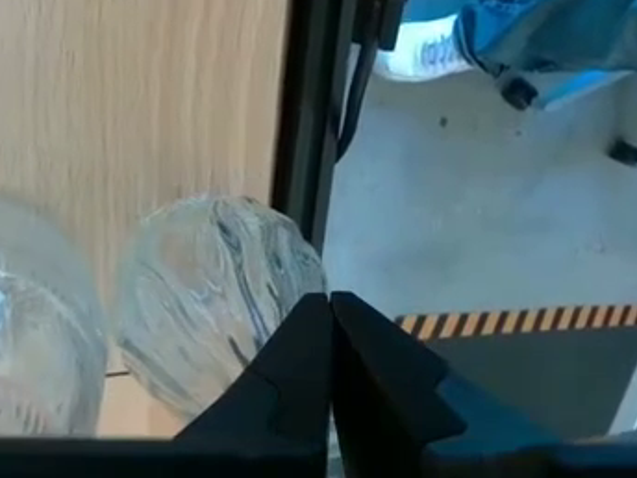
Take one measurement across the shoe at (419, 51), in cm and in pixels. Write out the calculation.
Physical size ≈ 10.4 cm
Opposite edges: (416, 23), (424, 80)
Apparent size = √((424 - 416)² + (80 - 23)²) = 58 px
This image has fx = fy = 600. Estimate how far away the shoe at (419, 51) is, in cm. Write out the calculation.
Distance = focal length × physical size / apparent size = 600 × 10.4 / 58 = 107.6 cm
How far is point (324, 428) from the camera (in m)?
0.06
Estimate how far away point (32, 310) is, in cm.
13.1
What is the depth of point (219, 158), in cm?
19.0
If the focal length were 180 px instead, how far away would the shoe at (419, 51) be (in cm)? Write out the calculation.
Distance = focal length × physical size / apparent size = 180 × 10.4 / 58 = 32.3 cm
